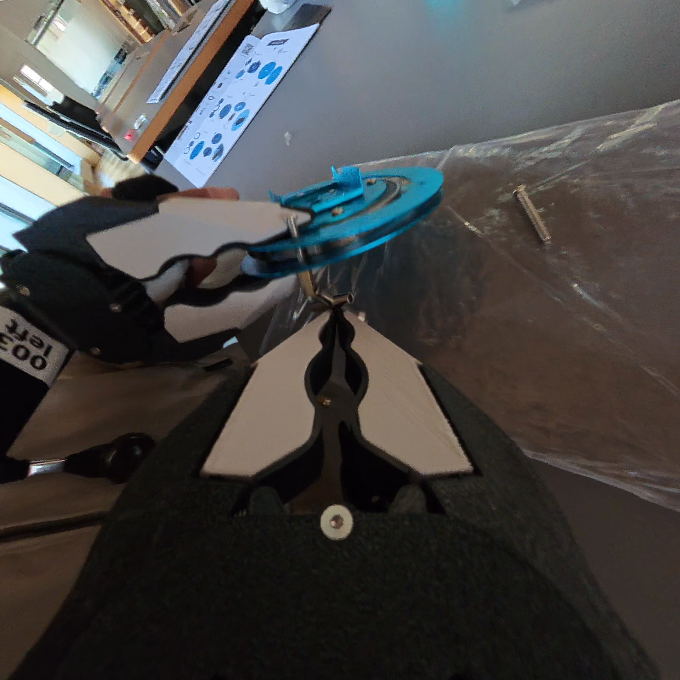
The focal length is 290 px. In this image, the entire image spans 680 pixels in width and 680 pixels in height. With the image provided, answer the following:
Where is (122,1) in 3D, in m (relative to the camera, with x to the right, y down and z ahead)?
(-3.304, -5.130, 4.325)

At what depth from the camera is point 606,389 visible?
11.0 cm

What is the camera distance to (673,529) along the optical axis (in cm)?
9.0

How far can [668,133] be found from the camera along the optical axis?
0.13 metres

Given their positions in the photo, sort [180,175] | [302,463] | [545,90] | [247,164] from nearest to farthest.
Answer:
[302,463] < [545,90] < [247,164] < [180,175]

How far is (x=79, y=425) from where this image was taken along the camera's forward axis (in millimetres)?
213

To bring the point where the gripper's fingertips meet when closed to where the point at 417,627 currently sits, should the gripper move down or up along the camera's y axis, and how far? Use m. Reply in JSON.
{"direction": "down", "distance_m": 0.056}

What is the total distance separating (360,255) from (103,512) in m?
0.25

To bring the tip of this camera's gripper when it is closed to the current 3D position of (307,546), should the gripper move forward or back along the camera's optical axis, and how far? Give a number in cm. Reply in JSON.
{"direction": "back", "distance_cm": 10.4}

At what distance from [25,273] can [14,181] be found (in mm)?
5150

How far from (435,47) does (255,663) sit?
0.37 m

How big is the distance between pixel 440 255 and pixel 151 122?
1125 millimetres

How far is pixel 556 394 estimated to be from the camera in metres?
0.12

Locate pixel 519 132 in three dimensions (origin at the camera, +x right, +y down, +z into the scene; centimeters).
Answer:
(10.8, -12.5, 17.1)

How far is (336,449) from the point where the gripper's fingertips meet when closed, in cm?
7.9

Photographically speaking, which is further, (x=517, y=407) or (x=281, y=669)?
(x=517, y=407)

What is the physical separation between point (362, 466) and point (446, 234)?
5.99 inches

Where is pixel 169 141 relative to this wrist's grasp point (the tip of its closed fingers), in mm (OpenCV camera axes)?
(-564, -640, 790)

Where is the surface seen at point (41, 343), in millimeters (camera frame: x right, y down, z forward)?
(-162, 2, 155)

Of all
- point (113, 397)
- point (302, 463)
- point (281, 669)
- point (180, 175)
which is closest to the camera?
point (281, 669)

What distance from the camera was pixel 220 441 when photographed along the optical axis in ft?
0.23

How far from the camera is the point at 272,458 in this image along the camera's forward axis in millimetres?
67

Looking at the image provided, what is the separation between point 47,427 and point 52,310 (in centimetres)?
11.3

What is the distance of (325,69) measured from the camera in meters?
0.35

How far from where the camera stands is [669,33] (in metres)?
0.14

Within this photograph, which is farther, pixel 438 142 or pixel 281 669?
pixel 438 142

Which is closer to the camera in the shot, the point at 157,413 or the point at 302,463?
the point at 302,463
